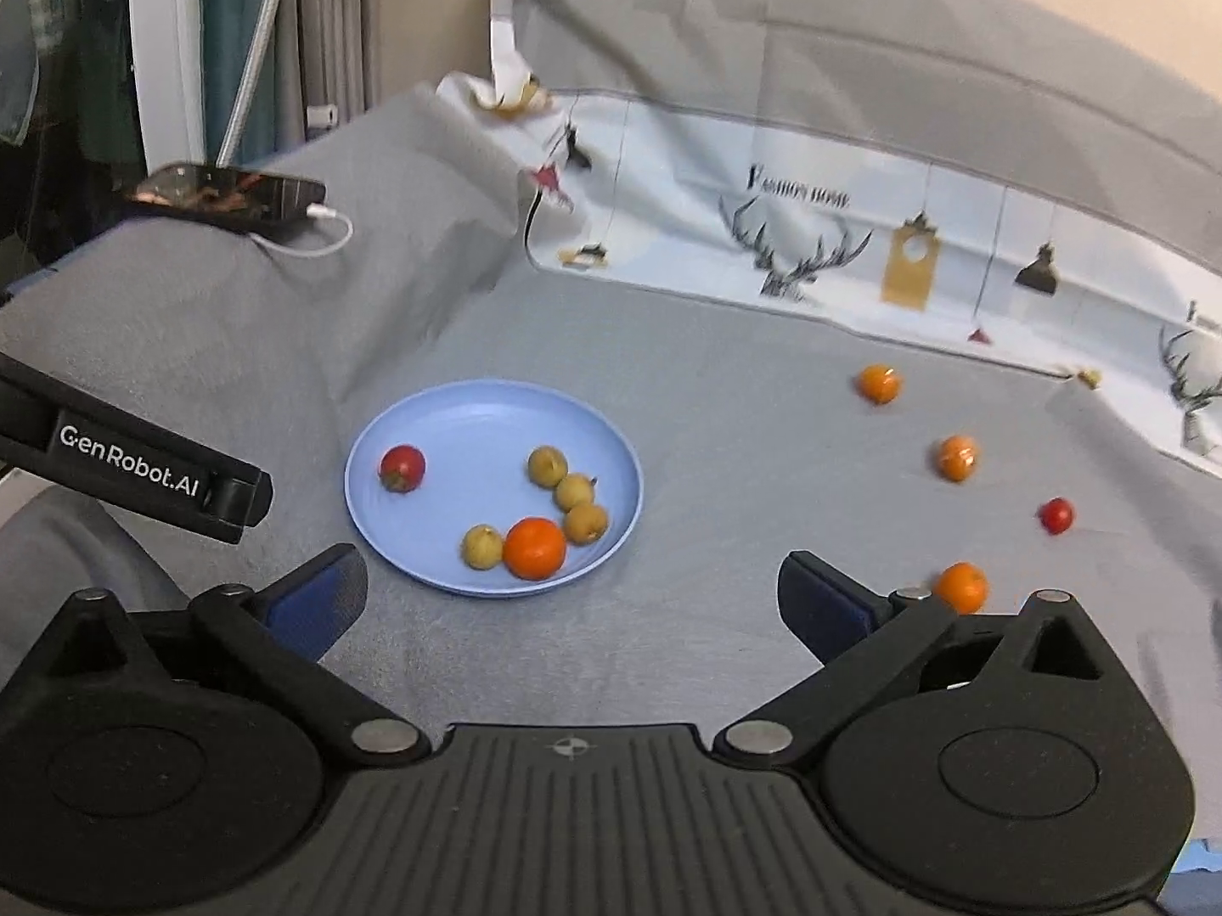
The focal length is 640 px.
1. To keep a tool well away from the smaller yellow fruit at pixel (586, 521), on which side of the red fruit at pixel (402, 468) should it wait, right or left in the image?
left
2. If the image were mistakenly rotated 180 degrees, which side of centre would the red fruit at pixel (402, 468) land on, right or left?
right
